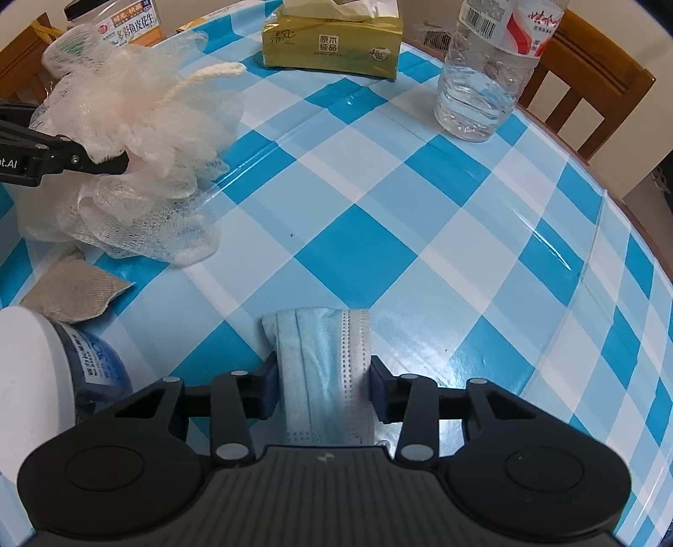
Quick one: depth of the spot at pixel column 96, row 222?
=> approximately 14.2 centimeters
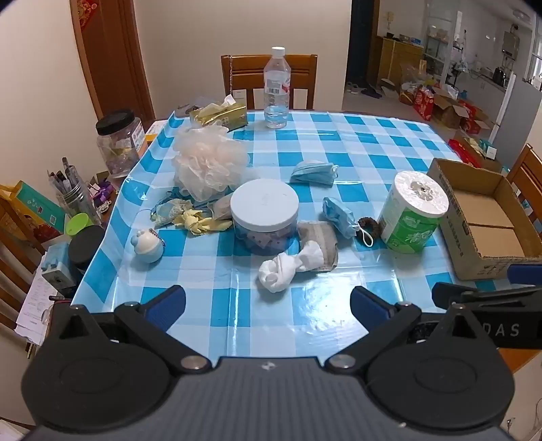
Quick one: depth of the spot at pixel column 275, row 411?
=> approximately 4.3 centimeters
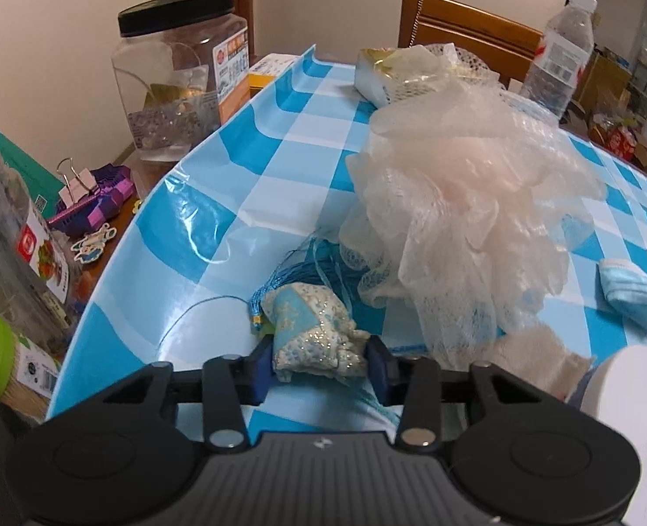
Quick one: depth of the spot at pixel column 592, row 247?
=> approximately 24.0 centimeters
